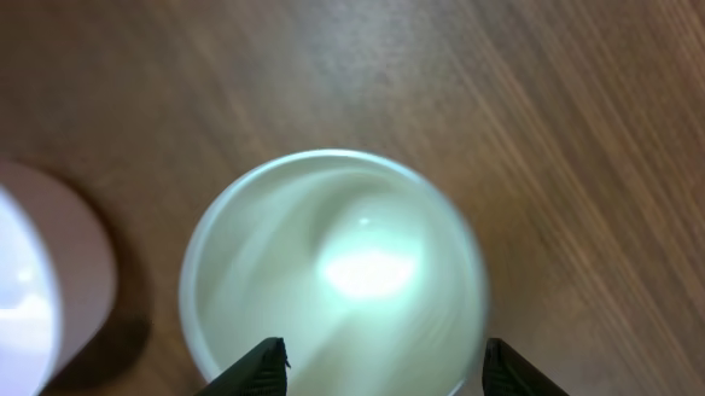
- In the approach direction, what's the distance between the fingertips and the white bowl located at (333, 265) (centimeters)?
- 8.0 cm along the approach axis.
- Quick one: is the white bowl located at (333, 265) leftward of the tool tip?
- Yes
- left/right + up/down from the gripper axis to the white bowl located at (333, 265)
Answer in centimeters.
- It's 2.3 cm left and 2.5 cm down in the gripper's frame.
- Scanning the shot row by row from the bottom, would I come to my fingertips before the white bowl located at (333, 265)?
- Yes.
